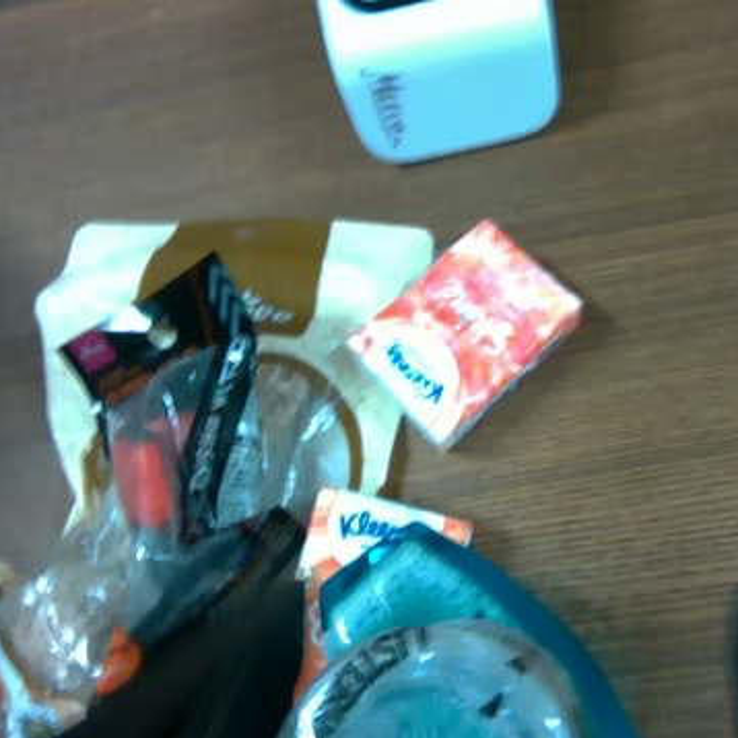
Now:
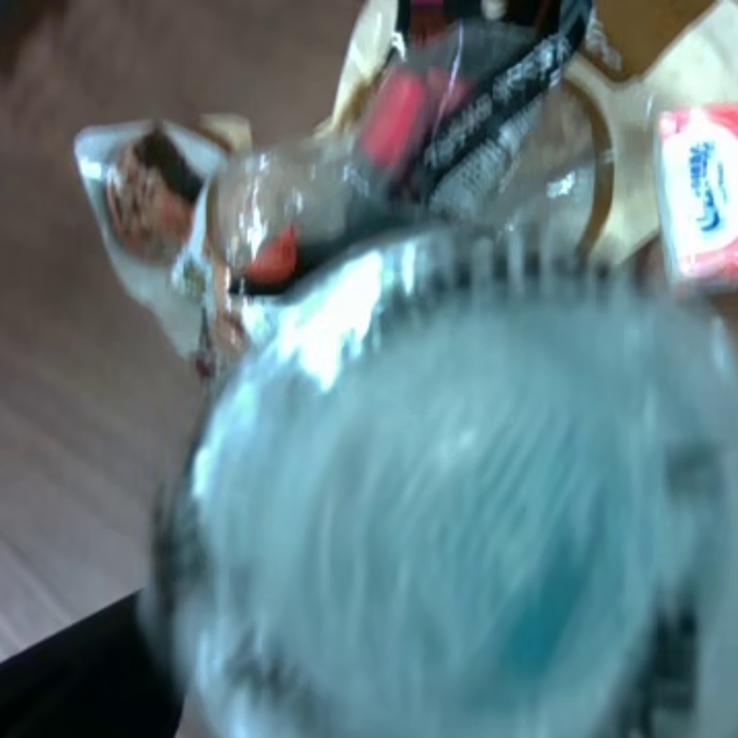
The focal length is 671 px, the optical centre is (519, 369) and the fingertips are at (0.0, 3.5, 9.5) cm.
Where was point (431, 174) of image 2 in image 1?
[202, 496]
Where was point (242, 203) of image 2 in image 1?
[43, 631]
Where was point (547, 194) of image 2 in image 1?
[302, 442]
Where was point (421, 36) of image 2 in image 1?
[120, 397]
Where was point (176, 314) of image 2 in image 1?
out of view
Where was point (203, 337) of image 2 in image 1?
out of view
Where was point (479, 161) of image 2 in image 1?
[234, 460]
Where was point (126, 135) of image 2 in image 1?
out of view
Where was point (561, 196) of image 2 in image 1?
[314, 434]
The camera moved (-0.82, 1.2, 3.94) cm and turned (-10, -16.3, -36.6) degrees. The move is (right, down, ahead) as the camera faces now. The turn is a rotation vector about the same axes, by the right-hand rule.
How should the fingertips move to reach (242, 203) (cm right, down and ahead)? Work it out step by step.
In image 1: (43, 631)
Lens distortion: small
With the camera's turn undone = (43, 631) rotated by (10, 16.3, 36.6) degrees = (266, 258)
Parallax in y = 258 − 203 = 55 px
Pixels from centre = 258 − 369 = -111 px
Depth = (focal length × move down − pixels from centre × move ahead) / parallax = (671 × 1.2 − (-111) × 3.94) / 55 = (805.2 − (-437.34)) / 55 = 1242.54 / 55 = 22.6 cm
Right of the camera = (x − centre x) × depth / focal length = (242 − 519) × 22.6 / 671 = -9.3 cm
Down from the camera = (y − centre y) × depth / focal length = (203 − 369) × 22.6 / 671 = -5.6 cm
From the fingertips = (right, down, depth) − fingertips = (-9.3, -5.6, 22.6) − (0.0, 3.5, 9.5) = (-9.3, -9.1, 13.1) cm
Between the fingers? no
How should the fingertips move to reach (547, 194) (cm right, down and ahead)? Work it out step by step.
In image 1: (302, 442)
Lens distortion: small
With the camera's turn undone = (302, 442) rotated by (10, 16.3, 36.6) degrees = (522, 251)
Parallax in y = 251 − 194 = 57 px
Pixels from centre = 251 − 369 = -118 px
Depth = (focal length × move down − pixels from centre × move ahead) / parallax = (671 × 1.2 − (-118) × 3.94) / 57 = (805.2 − (-464.92)) / 57 = 1270.12 / 57 = 22.3 cm
Right of the camera = (x − centre x) × depth / focal length = (547 − 519) × 22.3 / 671 = 0.9 cm
Down from the camera = (y − centre y) × depth / focal length = (194 − 369) × 22.3 / 671 = -5.8 cm
From the fingertips = (right, down, depth) − fingertips = (0.9, -5.8, 22.3) − (0.0, 3.5, 9.5) = (0.9, -9.3, 12.8) cm
Between the fingers? no
